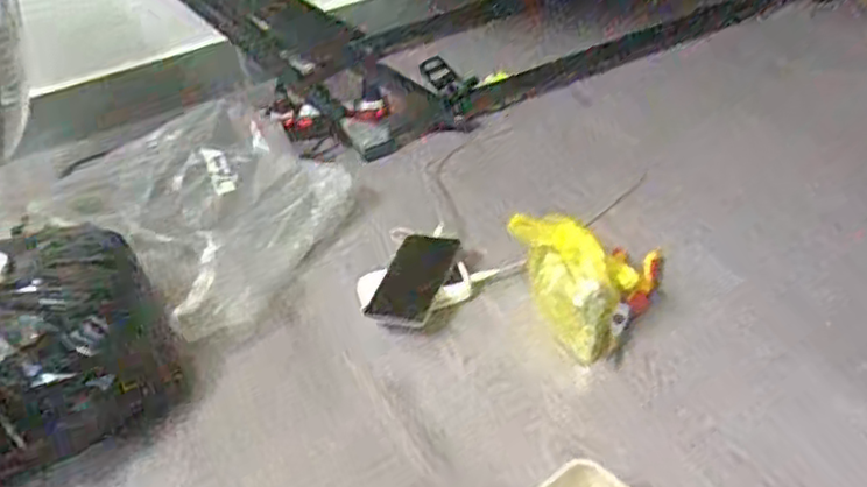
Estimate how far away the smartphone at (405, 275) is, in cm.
101.1
